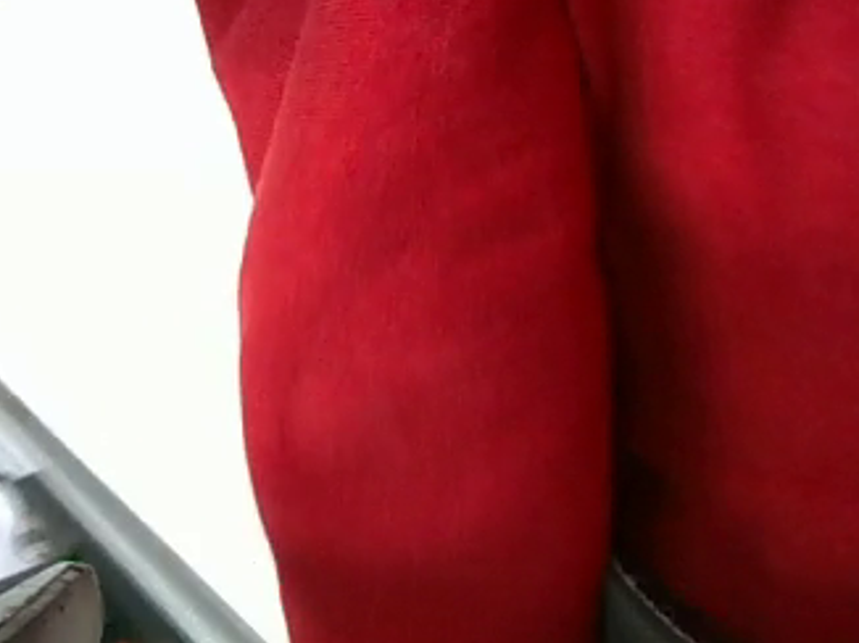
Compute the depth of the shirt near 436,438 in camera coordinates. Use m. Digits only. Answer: 0.129
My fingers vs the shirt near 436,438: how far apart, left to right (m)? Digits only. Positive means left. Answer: -0.013
